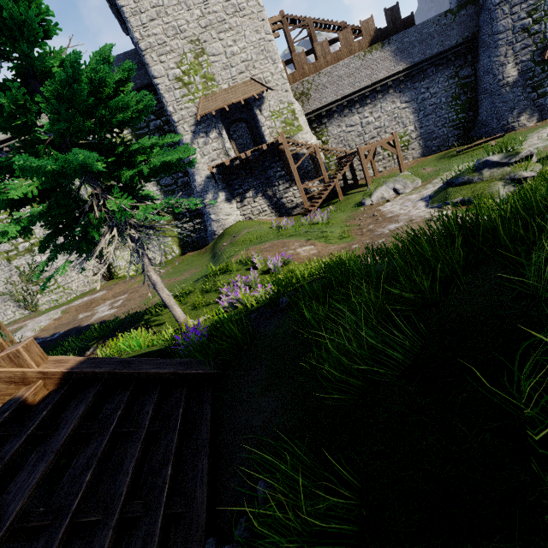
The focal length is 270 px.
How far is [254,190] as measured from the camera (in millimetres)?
23938

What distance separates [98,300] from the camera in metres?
20.4

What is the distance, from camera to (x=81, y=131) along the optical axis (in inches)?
248

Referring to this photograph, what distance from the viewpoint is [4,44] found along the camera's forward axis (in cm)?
558

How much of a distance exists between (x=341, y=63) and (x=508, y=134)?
14.6 meters

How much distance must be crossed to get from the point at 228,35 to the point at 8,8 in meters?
20.2

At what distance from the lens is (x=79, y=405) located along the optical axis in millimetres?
3578

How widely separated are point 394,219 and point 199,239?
18.9m

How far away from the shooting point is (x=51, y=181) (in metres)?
5.69

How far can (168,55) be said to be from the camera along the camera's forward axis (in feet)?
66.1

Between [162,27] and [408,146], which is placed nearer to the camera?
[162,27]

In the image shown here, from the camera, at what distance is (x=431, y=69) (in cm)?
2350

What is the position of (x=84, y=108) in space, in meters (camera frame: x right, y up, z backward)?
(-4.08, 3.56, -5.89)

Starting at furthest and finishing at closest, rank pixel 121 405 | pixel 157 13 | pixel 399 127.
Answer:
pixel 399 127 → pixel 157 13 → pixel 121 405

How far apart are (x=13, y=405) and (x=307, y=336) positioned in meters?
3.81

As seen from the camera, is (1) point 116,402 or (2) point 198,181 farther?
(2) point 198,181

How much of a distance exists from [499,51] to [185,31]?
23.7 m

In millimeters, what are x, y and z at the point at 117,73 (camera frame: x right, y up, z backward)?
(-3687, 4738, -6465)

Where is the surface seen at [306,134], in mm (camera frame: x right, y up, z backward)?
(2818, 11967, -23422)

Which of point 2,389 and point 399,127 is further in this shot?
point 399,127

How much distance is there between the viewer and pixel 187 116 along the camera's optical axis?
840 inches

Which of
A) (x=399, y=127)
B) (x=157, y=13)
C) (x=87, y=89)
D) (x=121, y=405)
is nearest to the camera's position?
(x=121, y=405)

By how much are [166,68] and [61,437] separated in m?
24.9
